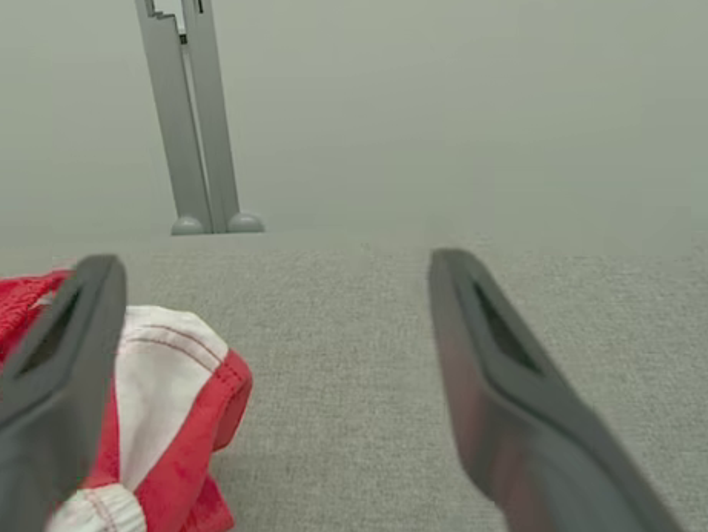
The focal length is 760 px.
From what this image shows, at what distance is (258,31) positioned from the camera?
75.9 centimetres

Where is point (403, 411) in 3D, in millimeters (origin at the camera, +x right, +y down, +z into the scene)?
(20, 62, 335)

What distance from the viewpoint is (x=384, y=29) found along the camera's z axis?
75.6cm

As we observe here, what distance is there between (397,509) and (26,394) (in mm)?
225

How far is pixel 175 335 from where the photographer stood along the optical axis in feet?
0.853

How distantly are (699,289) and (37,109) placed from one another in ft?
2.229

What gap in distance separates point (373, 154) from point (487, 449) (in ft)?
2.445

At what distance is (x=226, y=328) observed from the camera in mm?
395

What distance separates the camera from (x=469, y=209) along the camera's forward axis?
2.776ft

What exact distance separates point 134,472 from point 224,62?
1.969 feet

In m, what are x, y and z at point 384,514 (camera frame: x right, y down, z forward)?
(0.010, 0.090, 0.287)

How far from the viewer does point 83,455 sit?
8.7cm

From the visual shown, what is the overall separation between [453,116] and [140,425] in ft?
1.996

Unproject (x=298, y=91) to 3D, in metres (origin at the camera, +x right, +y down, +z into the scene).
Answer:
(-0.058, -0.182, 0.790)

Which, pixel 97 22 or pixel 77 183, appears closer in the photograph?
pixel 97 22

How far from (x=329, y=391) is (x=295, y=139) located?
1.671 feet

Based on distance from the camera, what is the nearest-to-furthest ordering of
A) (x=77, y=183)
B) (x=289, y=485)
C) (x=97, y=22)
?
(x=289, y=485)
(x=97, y=22)
(x=77, y=183)

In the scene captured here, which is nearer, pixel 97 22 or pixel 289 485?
pixel 289 485

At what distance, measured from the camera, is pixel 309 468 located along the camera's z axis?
30.6cm

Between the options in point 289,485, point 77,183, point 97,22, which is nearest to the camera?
point 289,485

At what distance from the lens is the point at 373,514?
11.30 inches

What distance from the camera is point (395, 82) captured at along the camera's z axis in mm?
782
